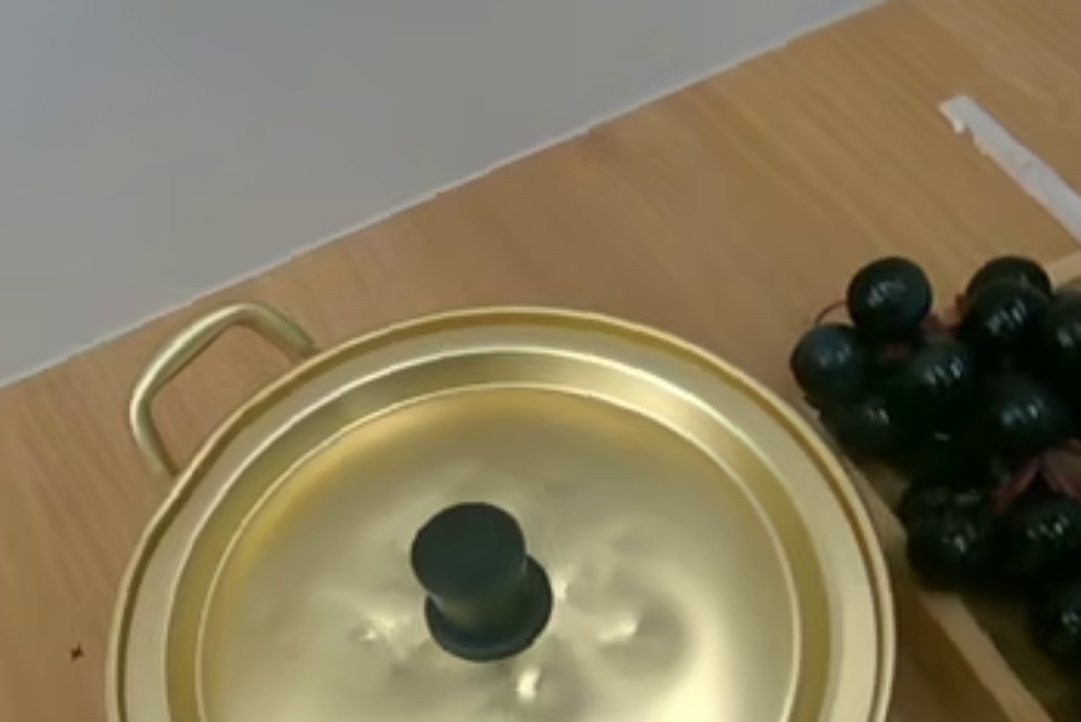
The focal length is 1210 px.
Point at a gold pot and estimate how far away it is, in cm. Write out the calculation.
Position in the image: (503, 655)
Opposite edges: (109, 655), (890, 670)
Apparent span = √((890 − 109)² + (670 − 655)²) = 781 px
Actual span ≈ 16.9 cm
Distance from the camera = focal length × actual span / apparent span = 1210 × 16.9 / 781 = 26.2 cm
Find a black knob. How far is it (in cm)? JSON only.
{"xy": [484, 574], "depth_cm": 24.2}
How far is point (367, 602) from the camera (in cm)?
27.3
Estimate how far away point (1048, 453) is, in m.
0.296
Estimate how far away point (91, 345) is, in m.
0.435
